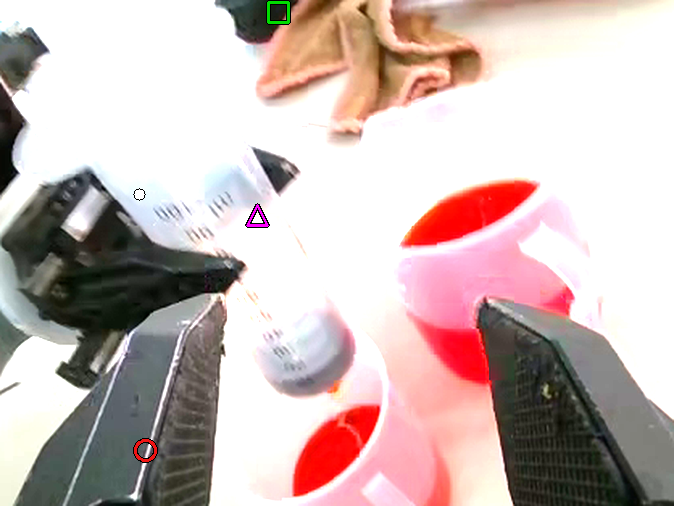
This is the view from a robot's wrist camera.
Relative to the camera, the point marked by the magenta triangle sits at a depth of 18.5 centimeters.
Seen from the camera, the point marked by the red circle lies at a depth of 6.1 centimeters.
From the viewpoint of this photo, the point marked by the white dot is 17.0 centimeters away.
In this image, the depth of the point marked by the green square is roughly 65.4 centimeters.
